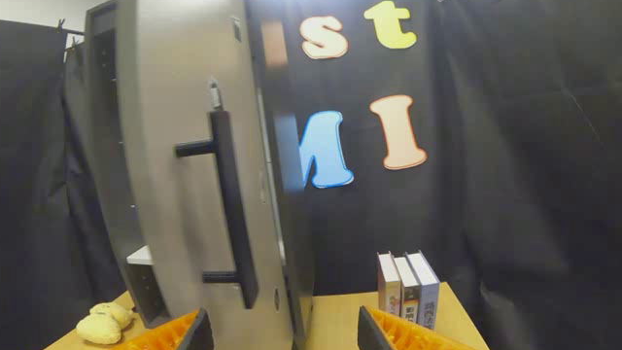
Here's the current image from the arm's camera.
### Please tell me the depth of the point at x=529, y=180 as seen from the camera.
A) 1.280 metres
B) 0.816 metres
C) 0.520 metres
B)

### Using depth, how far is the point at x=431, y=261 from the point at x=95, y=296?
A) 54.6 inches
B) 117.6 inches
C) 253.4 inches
A)

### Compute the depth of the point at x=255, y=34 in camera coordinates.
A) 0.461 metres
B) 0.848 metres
A)

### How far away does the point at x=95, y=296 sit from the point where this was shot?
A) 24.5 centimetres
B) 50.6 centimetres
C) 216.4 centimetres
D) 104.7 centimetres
D)

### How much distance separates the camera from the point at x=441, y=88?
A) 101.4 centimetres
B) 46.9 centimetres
A)

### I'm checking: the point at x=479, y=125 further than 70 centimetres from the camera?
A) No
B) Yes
B)

